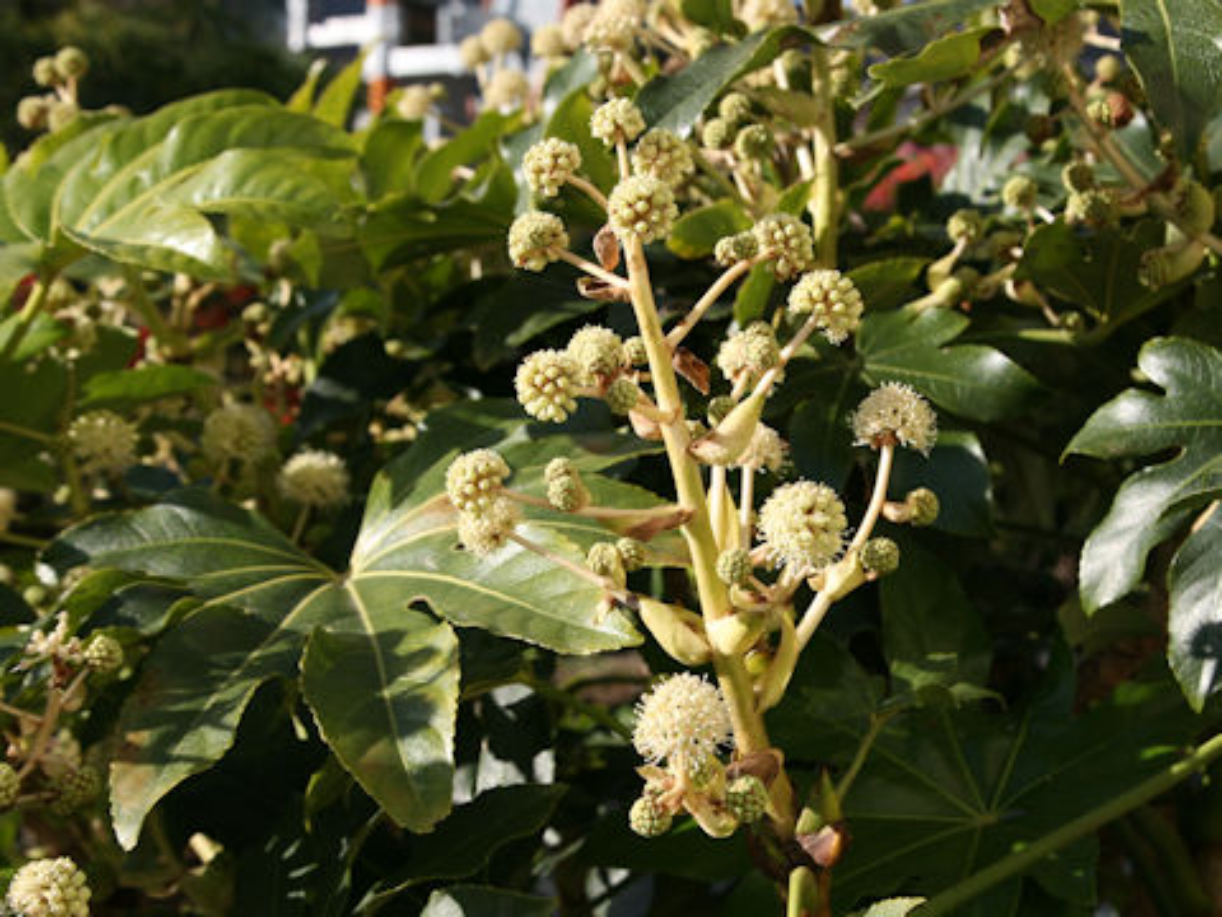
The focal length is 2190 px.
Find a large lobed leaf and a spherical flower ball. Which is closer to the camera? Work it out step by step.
Large lobed leaf: pixel (350, 620), depth ≈ 92.5 cm
Spherical flower ball: pixel (803, 526), depth ≈ 77.1 cm
Comparison: 77.1 < 92.5
Closer to the camera: spherical flower ball
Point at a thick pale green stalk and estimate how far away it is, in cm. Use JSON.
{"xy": [691, 497], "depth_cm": 81.0}
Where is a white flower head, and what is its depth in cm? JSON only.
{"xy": [681, 722], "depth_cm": 76.9}
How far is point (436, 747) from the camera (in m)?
0.815
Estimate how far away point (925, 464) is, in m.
0.985
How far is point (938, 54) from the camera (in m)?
0.941
